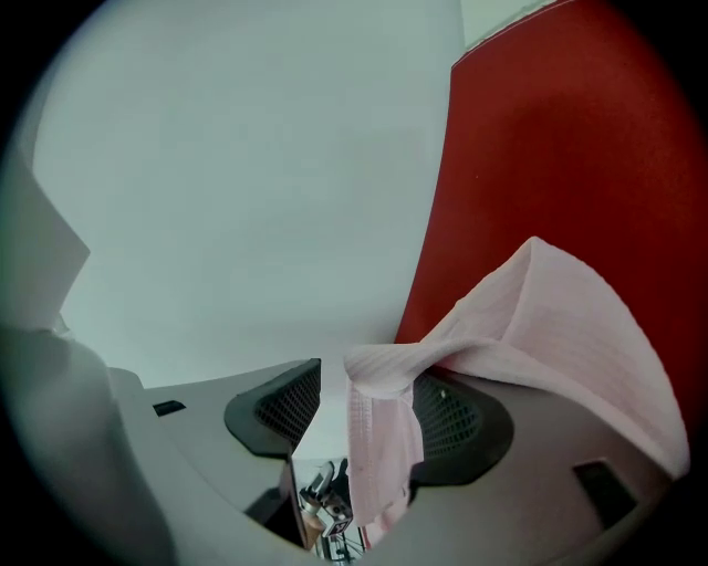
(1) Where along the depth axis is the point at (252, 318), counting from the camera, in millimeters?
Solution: 193mm
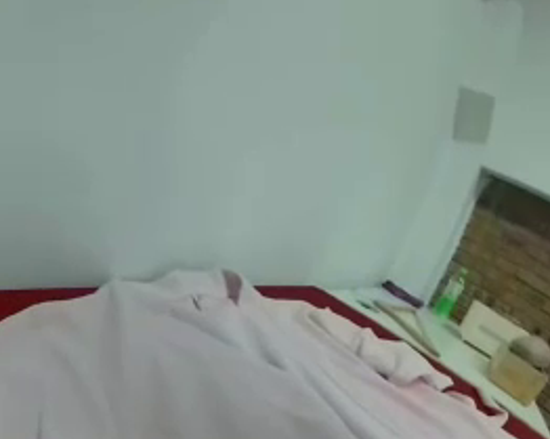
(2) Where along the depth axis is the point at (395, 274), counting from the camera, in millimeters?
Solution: 1360mm
